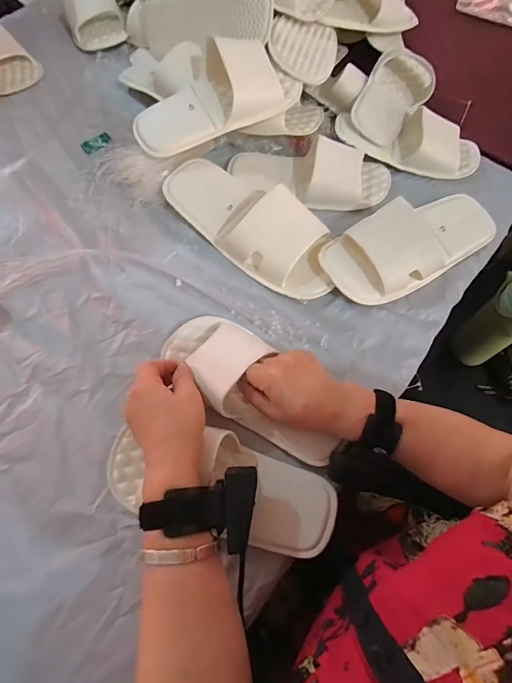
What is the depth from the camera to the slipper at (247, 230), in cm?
51.1
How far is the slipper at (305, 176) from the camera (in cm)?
55.8
